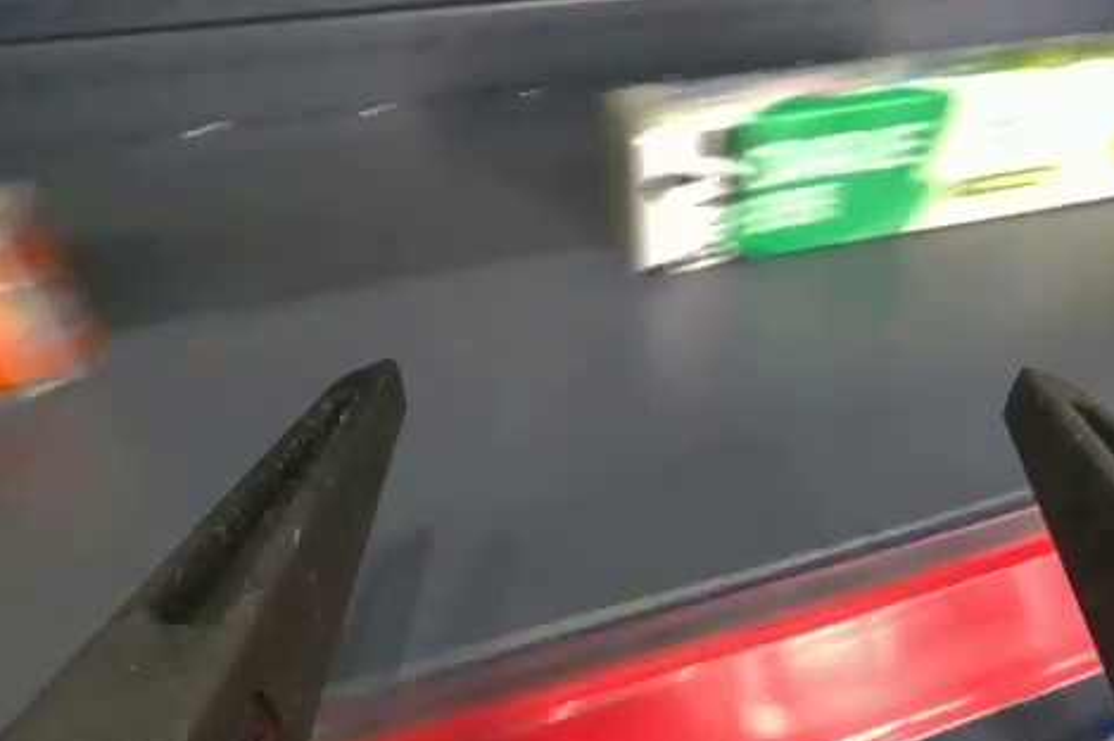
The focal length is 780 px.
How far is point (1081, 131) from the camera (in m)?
0.292
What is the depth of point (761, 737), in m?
0.178
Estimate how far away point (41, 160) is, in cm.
33.6
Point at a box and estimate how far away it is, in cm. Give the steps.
Location: (782, 162)
Edge pixels: (924, 56), (942, 224)
Size in the image = √((942 − 924)² + (224 − 56)²) = 169 px
Physical size ≈ 5.9 cm
Distance = focal length × physical size / size in the image = 780 × 5.9 / 169 = 27.2 cm
